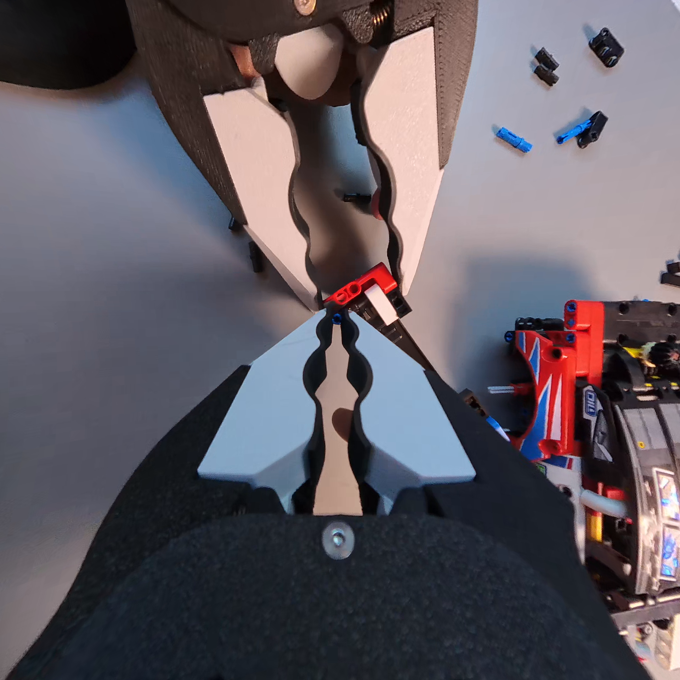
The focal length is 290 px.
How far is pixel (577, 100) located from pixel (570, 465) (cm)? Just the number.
23.7
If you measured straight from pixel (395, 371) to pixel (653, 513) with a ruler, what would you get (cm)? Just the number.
14.1
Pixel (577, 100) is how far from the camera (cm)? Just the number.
19.4
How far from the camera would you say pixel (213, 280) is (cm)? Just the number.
15.8
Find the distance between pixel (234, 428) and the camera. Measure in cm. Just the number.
7.4
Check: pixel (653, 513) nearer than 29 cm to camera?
Yes
